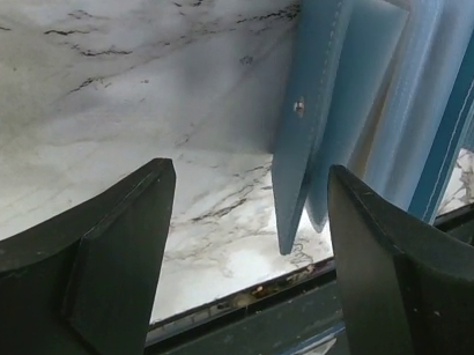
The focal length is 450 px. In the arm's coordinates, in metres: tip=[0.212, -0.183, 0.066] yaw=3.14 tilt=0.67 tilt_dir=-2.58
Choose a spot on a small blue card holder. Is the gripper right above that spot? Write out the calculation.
Small blue card holder: at (399, 37)
Where the gripper would land: (177, 108)
Error right in the picture: about 0.052 m
Error up in the picture: about 0.040 m
Picture right, in the arm's axes = (cos(yaw), sin(yaw)) = (cos(3.14), sin(3.14)) = (-1.000, 0.002)
Picture up, in the arm's axes = (-sin(yaw), cos(yaw)) = (-0.002, -1.000)
Move = error right * picture right + error up * picture up = 0.052 * (-1.000, 0.002) + 0.040 * (-0.002, -1.000) = (-0.052, -0.040) m
New position = tip + move = (0.212, -0.183) + (-0.052, -0.040) = (0.160, -0.223) m
Distance to move = sqrt((-0.052)^2 + (-0.040)^2) = 0.066 m
Lined up (within 0.02 m)? 0.066 >= 0.02, so no
